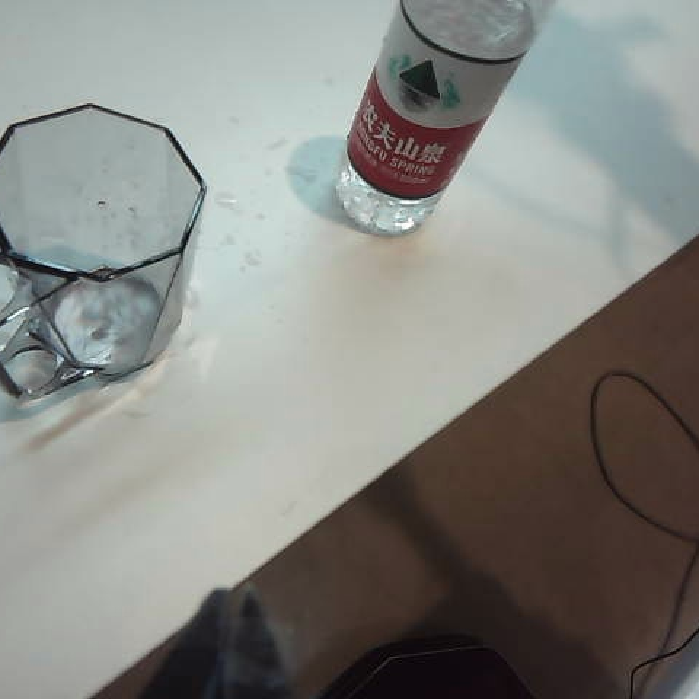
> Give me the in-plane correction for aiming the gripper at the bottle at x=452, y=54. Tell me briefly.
7.3 cm to the right and 5.3 cm up, roughly.
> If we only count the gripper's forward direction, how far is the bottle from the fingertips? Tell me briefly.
The bottle is 24.7 cm ahead.
